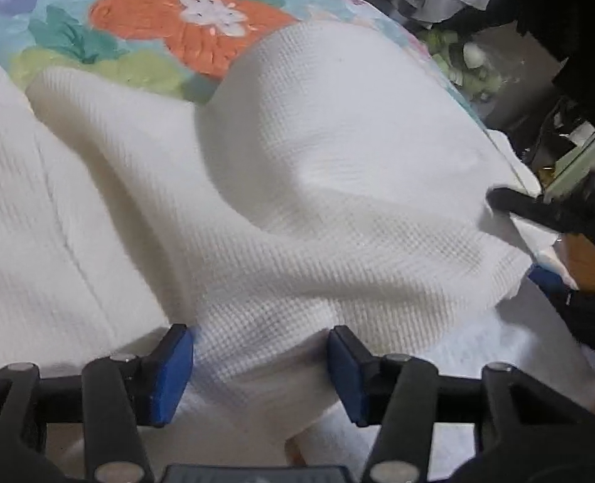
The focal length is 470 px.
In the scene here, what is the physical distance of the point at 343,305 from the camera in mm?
143

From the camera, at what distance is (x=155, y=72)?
0.231 metres

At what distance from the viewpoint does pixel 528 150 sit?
61.10 inches

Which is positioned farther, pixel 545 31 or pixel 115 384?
pixel 545 31

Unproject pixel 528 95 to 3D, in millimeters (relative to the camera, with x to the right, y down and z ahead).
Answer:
(762, -465, 1340)

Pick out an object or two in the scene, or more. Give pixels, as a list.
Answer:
- white waffle-knit garment (10, 194)

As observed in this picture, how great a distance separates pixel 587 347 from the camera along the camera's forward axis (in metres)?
0.226

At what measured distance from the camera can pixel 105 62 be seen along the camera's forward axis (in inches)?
8.68

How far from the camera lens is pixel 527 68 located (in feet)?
3.998

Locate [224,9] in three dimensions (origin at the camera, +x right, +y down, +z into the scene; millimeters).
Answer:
(-52, -176, 320)

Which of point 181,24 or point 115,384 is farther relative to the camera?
point 181,24

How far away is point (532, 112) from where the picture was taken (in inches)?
56.60

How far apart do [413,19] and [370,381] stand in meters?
1.011

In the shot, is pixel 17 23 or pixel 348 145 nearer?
pixel 348 145

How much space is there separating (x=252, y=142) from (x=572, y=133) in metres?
1.665

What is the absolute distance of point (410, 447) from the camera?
0.069 meters

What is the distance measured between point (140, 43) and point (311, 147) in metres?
0.144

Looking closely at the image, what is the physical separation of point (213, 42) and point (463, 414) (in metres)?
0.263
